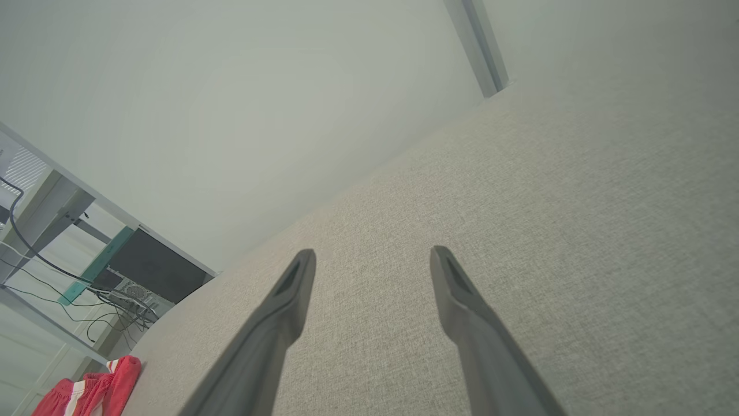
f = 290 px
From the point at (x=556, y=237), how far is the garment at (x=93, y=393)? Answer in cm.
Around 61.3 cm.

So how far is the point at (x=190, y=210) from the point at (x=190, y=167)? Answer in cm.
Around 12.7 cm.

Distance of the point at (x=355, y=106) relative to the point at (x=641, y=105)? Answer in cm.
Around 50.2 cm.

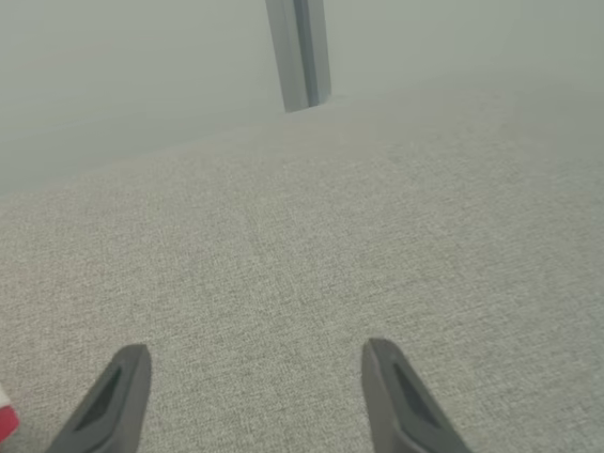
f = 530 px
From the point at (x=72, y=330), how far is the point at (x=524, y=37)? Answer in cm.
Around 67.8 cm.

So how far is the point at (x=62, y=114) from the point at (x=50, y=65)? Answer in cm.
Around 5.5 cm.

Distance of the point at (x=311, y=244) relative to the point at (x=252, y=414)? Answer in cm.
Around 9.6 cm.

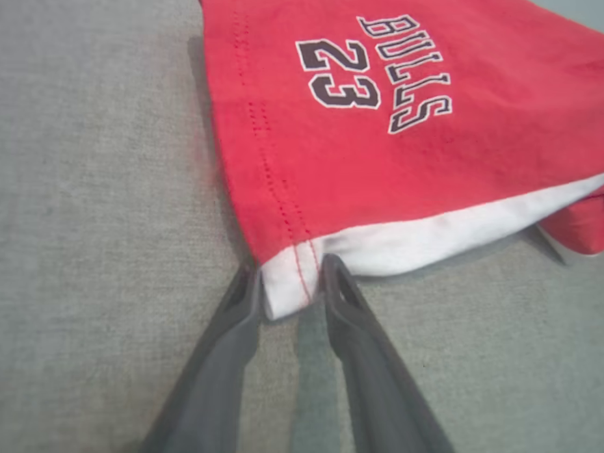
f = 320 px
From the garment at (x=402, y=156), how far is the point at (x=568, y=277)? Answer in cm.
Around 12.3 cm.

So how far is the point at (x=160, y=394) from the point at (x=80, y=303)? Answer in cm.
Around 3.1 cm.

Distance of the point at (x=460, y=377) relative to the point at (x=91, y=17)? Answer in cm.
Around 20.3 cm.

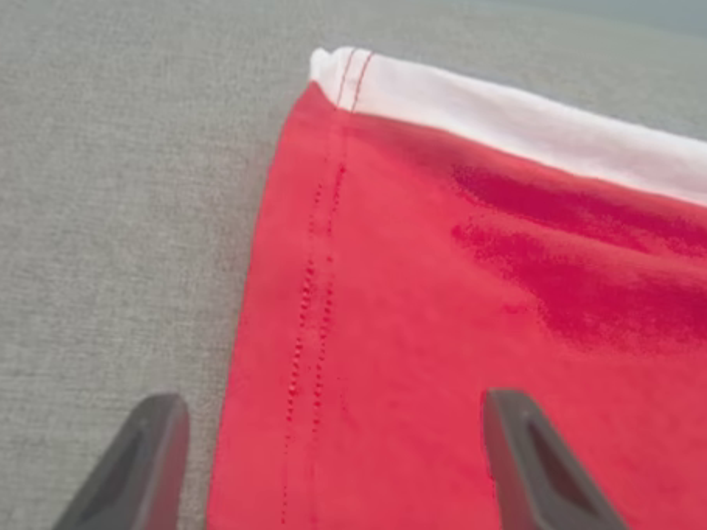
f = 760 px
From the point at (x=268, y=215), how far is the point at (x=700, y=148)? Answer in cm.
Around 11.4 cm.

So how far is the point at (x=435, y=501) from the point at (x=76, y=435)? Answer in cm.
Around 6.9 cm.

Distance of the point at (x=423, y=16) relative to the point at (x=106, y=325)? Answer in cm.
Around 20.5 cm.

